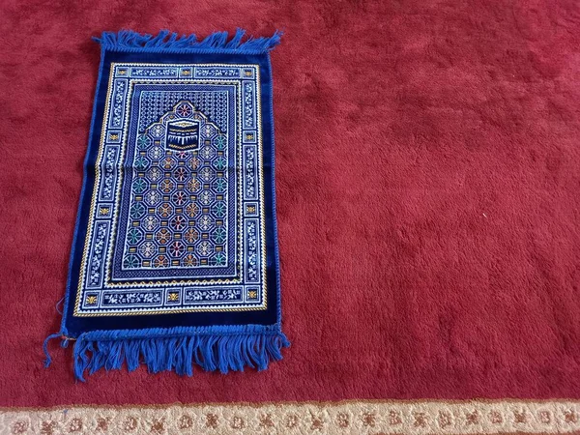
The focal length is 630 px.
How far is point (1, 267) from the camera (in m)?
1.326
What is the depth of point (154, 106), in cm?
150.4
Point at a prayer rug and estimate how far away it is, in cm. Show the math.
Position in the image: (178, 210)
Opposite edges: (166, 369), (189, 36)
Size in the image = sqrt((189 - 166)**2 + (369 - 36)**2) = 334 px
True size ~ 74.0 cm
Distance = focal length * true size / size in the image = 630 * 74.0 / 334 = 139.6 cm
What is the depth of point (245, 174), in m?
1.439
